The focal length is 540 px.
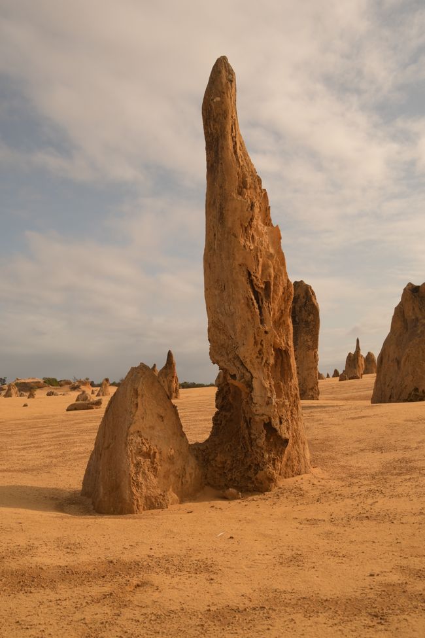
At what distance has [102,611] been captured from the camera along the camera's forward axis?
2861mm

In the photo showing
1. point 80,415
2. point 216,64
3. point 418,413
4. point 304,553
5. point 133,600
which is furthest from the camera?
point 80,415

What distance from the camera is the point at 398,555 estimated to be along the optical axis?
3.56 meters

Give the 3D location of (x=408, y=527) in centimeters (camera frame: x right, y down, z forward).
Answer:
(151, 160, 414)

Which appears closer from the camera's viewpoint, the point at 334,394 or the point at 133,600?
the point at 133,600

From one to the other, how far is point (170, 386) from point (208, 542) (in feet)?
59.2

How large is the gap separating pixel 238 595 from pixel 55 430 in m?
9.95

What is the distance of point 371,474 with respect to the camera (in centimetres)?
609

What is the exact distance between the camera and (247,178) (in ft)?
19.9

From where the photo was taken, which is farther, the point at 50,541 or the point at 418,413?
the point at 418,413

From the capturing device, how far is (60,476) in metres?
7.23

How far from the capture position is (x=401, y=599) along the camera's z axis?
113 inches

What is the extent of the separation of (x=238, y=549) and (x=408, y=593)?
1.27 metres

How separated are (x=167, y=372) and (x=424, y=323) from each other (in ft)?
38.1

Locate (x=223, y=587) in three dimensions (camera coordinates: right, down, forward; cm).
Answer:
(7, 156, 313)

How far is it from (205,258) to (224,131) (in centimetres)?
141

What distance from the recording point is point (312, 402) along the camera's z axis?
13.9 meters

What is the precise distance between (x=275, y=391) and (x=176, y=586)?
318cm

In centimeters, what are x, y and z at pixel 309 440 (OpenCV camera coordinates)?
(155, 193, 861)

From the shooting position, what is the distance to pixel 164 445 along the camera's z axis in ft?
18.3

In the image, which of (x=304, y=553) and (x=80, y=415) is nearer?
(x=304, y=553)

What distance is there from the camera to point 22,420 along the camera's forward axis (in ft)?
53.3

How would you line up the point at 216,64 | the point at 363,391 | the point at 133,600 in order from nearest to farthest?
1. the point at 133,600
2. the point at 216,64
3. the point at 363,391
